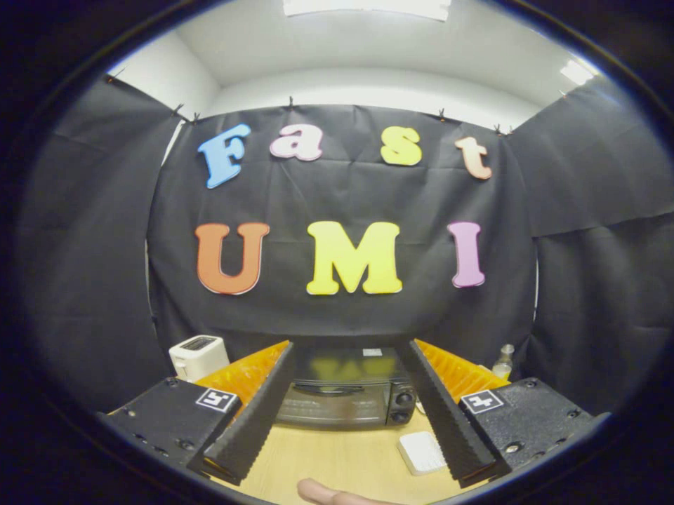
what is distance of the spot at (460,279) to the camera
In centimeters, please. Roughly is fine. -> 80 cm
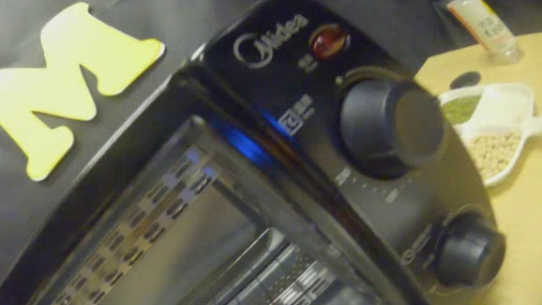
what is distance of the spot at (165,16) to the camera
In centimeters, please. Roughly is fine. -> 51 cm
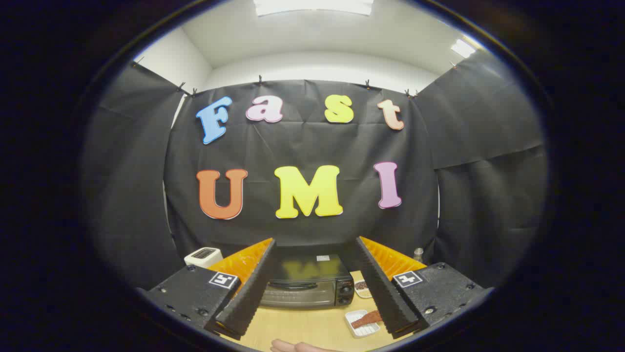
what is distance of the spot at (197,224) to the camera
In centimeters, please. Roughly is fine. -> 68 cm
